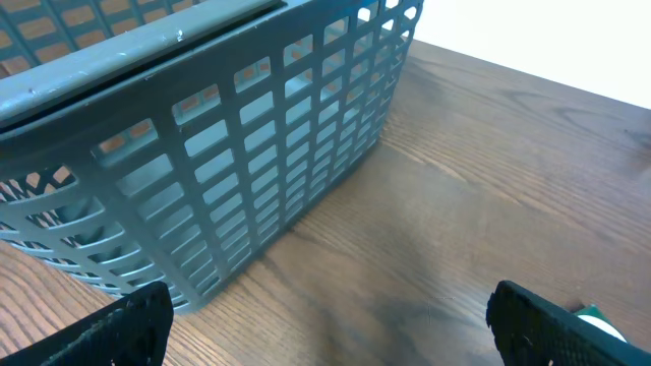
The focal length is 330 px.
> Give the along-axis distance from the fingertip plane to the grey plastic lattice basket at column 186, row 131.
88 mm.
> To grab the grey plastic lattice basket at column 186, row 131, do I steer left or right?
Left.
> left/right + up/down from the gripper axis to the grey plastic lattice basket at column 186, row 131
Left 70 mm, up 23 mm.
